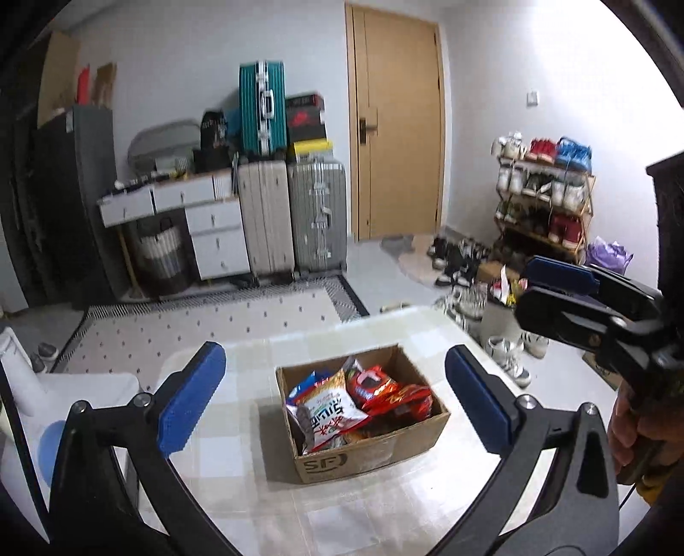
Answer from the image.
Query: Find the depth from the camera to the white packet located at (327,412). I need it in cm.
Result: approximately 33.6 centimetres
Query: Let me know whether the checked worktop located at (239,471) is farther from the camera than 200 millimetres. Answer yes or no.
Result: yes
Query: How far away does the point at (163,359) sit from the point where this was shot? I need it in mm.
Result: approximately 1300 millimetres
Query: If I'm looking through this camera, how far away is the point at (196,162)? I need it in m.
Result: approximately 1.700 metres
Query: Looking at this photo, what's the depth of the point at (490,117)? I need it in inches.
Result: approximately 80.9 inches
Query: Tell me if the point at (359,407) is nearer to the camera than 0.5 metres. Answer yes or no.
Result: yes
